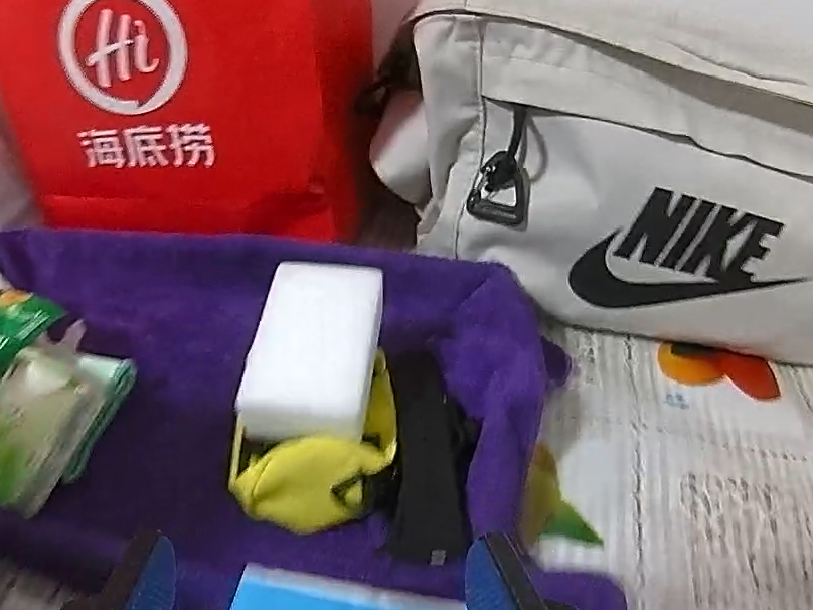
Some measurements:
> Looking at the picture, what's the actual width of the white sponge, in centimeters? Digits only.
5.1
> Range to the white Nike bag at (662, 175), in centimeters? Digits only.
26.3
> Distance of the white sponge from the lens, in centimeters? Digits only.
25.2
